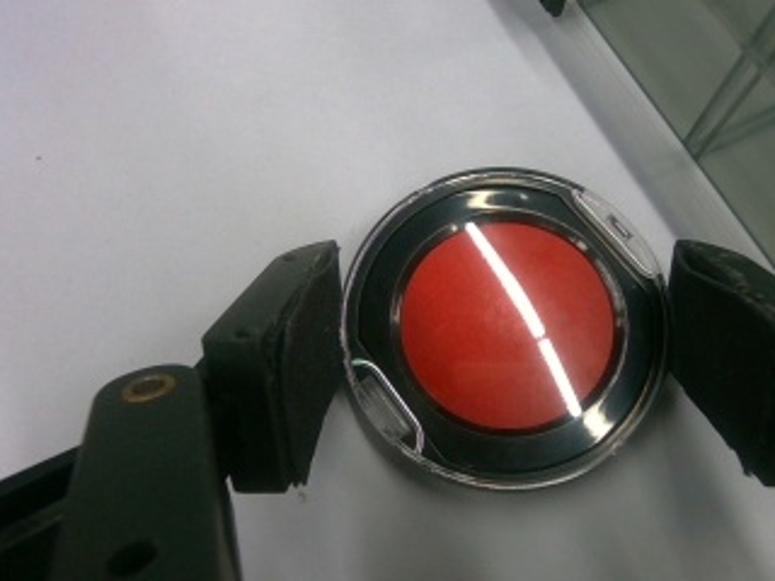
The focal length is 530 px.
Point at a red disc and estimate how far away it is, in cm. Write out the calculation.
Location: (504, 308)
Opposite edges: (400, 325), (611, 325)
Size in pixels = 611 − 400 = 211 px
True size ≈ 3.7 cm
Depth = focal length × true size ÷ size in pixels = 530 × 3.7 ÷ 211 = 9.3 cm
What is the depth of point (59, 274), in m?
0.109
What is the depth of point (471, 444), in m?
0.091
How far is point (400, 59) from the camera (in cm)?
12.7
